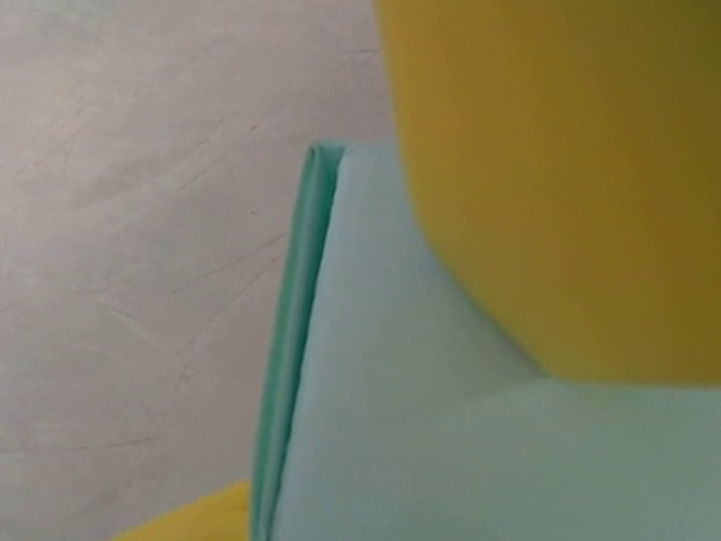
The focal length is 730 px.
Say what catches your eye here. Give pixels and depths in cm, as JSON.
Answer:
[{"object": "paper box", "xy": [593, 473], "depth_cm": 4.6}]

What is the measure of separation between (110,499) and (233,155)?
0.340 ft

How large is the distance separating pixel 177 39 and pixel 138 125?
0.149 ft

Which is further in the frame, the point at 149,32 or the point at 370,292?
the point at 149,32

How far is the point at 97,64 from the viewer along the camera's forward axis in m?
0.253

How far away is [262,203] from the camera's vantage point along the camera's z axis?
0.665ft

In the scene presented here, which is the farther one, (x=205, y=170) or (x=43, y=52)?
(x=43, y=52)

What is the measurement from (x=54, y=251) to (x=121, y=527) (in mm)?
84

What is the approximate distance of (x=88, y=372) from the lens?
6.91 inches

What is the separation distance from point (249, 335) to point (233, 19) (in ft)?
0.449

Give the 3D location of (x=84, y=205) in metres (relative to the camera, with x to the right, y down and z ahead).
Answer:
(-0.081, -0.019, 0.210)

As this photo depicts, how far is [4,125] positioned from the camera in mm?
237

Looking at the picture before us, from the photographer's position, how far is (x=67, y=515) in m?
0.154

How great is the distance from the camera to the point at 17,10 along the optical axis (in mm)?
282

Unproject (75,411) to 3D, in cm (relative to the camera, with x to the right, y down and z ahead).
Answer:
(-6.6, 3.3, 16.9)

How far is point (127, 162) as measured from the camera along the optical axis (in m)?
0.219

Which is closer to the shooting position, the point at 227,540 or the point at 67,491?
the point at 227,540

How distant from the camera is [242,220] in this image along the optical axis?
19.9cm
